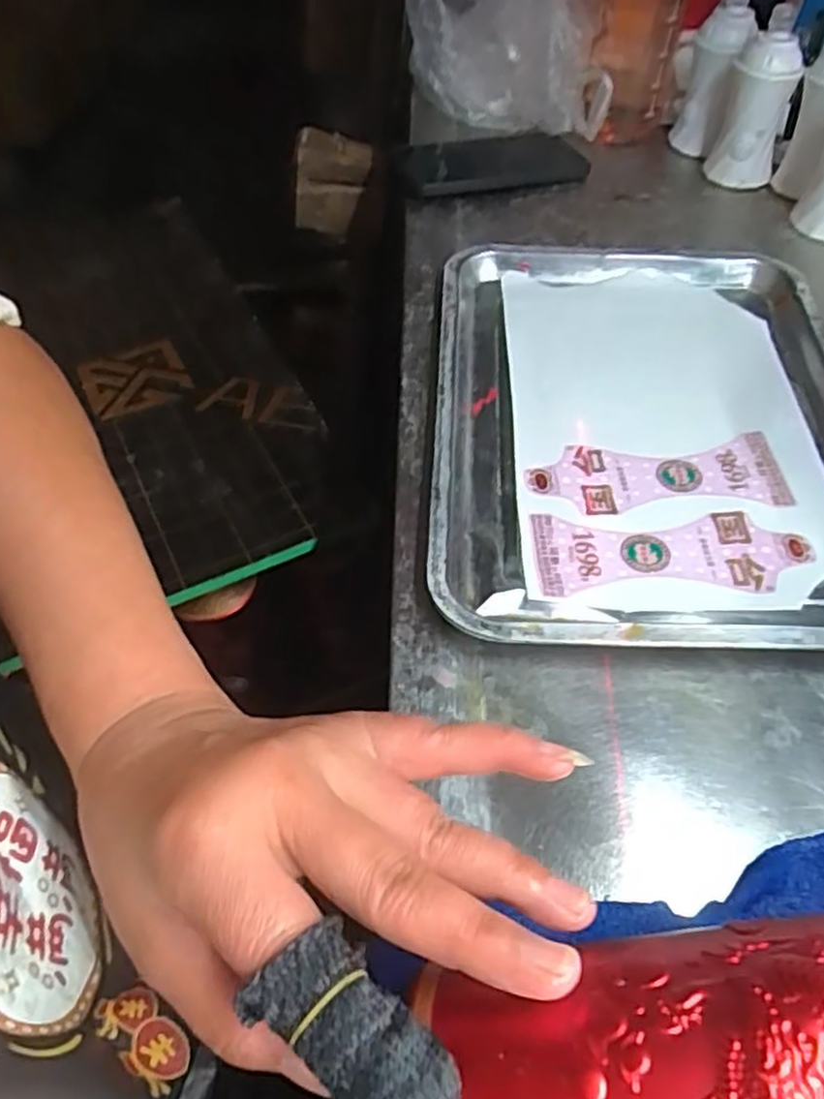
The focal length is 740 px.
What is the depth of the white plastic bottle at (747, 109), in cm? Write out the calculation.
Edge pixels: (789, 3), (730, 189)
Actual size ≈ 16.1 cm
Size in the image = √((789 − 730)² + (189 − 3)²) = 195 px
Depth = focal length × actual size ÷ size in the image = 740 × 16.1 ÷ 195 = 61.1 cm
